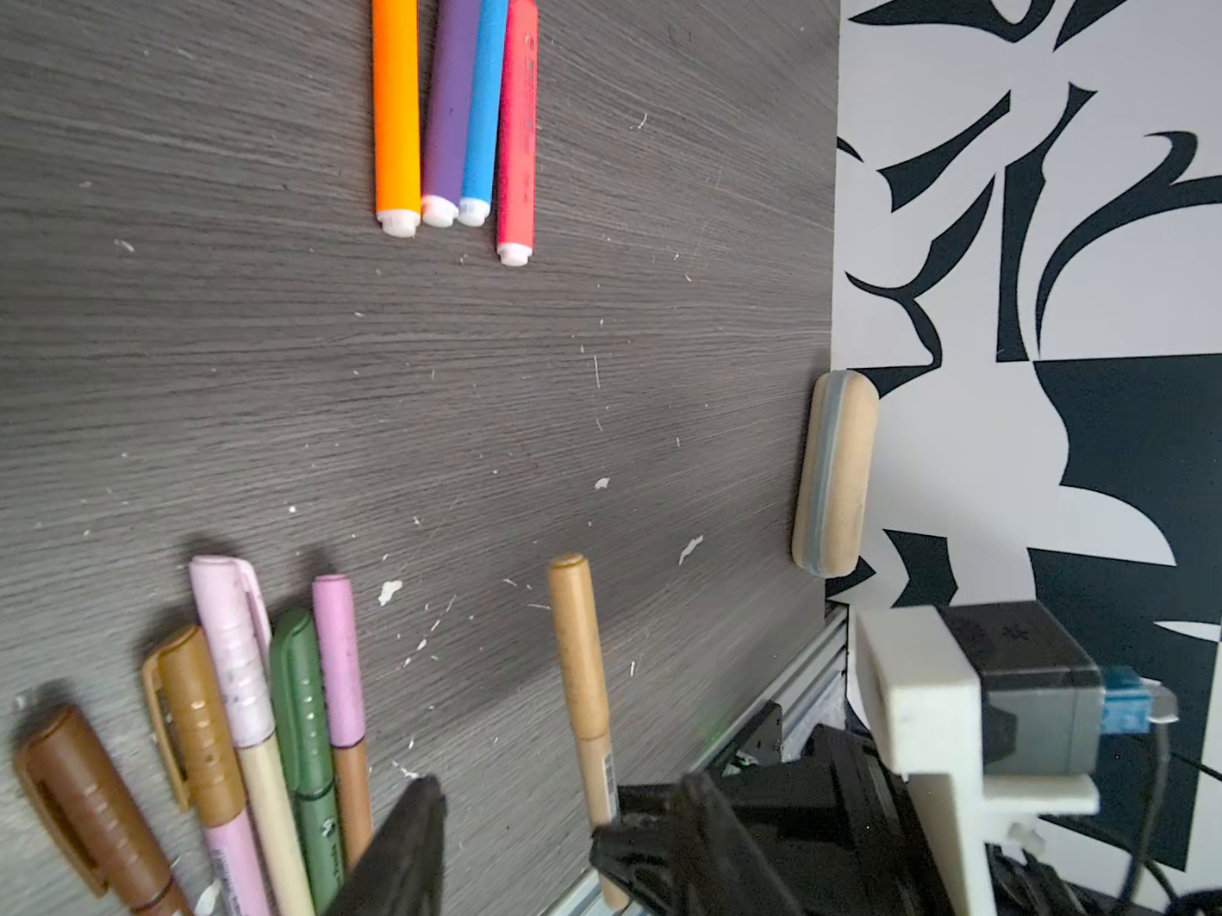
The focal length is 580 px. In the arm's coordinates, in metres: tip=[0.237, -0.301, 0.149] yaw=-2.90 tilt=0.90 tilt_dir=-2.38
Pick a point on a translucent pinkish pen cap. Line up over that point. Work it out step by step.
Translucent pinkish pen cap: at (334, 593)
Going straight down, the gripper lands at: (243, 641)
Error right in the picture ≈ 0.028 m
Error up in the picture ≈ 0.009 m
Picture right, in the arm's axes = (cos(yaw), sin(yaw)) = (cos(-2.90), sin(-2.90)) = (-0.971, -0.239)
Picture up, in the arm's axes = (-sin(yaw), cos(yaw)) = (0.239, -0.971)
Move = error right × picture right + error up × picture up = 0.028 × (-0.971, -0.239) + 0.009 × (0.239, -0.971) = (-0.025, -0.015) m
Goal = tip + move = (0.237, -0.301) + (-0.025, -0.015) = (0.212, -0.316) m
Length of the move = √((-0.025)² + (-0.015)²) = 0.029 m
Lined up to begin with (within 0.02 m)? 0.029 ≥ 0.02, so no
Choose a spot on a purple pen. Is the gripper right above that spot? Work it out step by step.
Purple pen: at (443, 144)
Going straight down, the gripper lands at: (243, 641)
Error right in the picture ≈ 0.072 m
Error up in the picture ≈ 0.159 m
Picture right, in the arm's axes = (cos(yaw), sin(yaw)) = (cos(-2.90), sin(-2.90)) = (-0.971, -0.239)
Picture up, in the arm's axes = (-sin(yaw), cos(yaw)) = (0.239, -0.971)
Move = error right × picture right + error up × picture up = 0.072 × (-0.971, -0.239) + 0.159 × (0.239, -0.971) = (-0.032, -0.172) m
Goal = tip + move = (0.237, -0.301) + (-0.032, -0.172) = (0.205, -0.473) m
Length of the move = √((-0.032)² + (-0.172)²) = 0.175 m
Lined up (within 0.02 m)? 0.175 ≥ 0.02, so no
